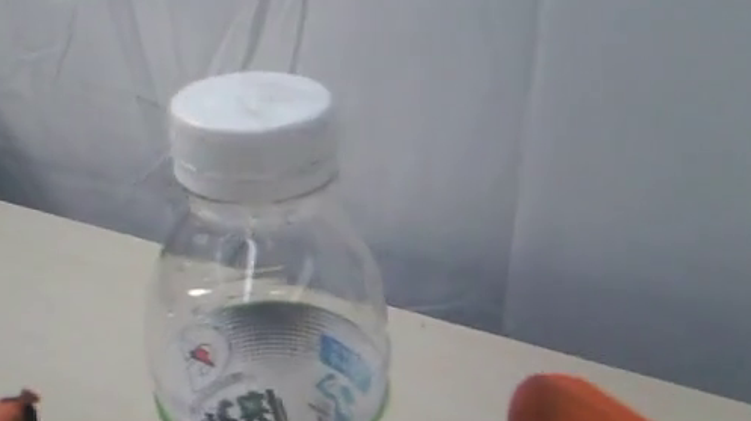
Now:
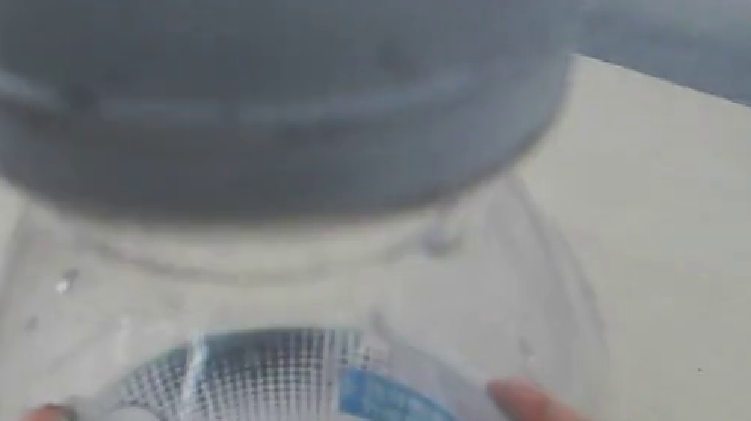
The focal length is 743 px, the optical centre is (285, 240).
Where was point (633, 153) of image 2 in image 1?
hidden
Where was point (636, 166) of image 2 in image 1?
hidden
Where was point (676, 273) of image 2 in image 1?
out of view
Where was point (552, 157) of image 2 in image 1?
hidden
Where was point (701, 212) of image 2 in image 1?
hidden
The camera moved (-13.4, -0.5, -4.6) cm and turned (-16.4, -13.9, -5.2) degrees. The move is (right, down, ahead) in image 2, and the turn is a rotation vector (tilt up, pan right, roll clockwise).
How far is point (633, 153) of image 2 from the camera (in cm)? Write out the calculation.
Match in image 1: hidden, so can't triangulate
Estimated depth: about 51.1 cm
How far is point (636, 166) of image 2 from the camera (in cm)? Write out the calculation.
Match in image 1: hidden, so can't triangulate
Estimated depth: about 50.1 cm
